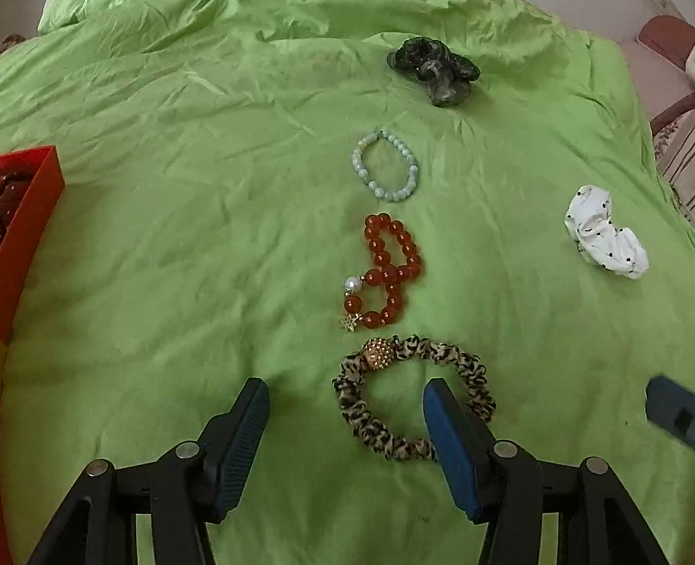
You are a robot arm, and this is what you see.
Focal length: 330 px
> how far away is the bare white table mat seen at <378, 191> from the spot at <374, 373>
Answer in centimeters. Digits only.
bare white table mat not visible
